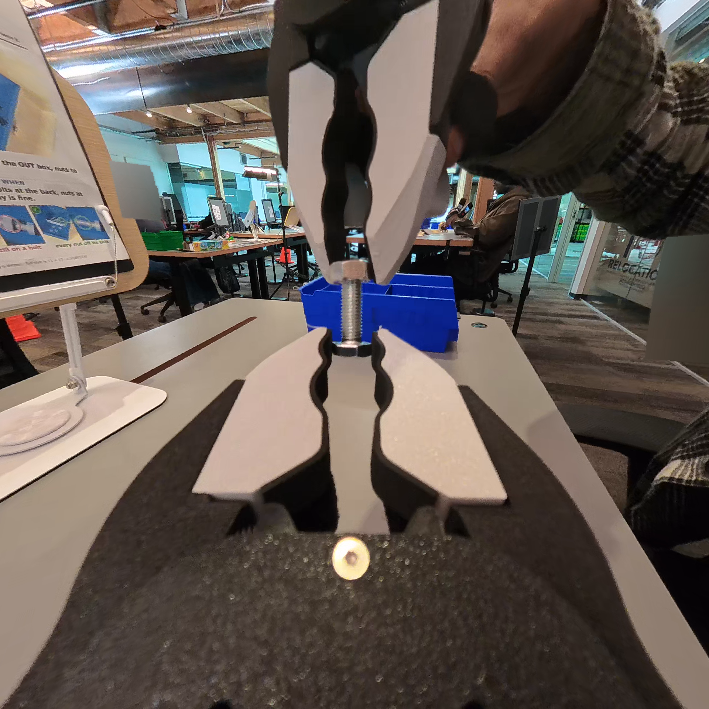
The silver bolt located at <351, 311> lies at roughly 0.129m from the camera.
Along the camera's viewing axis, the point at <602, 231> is 3.347m out.
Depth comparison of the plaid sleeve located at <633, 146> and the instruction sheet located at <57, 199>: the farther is the instruction sheet.
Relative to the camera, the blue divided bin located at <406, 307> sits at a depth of 0.512m.
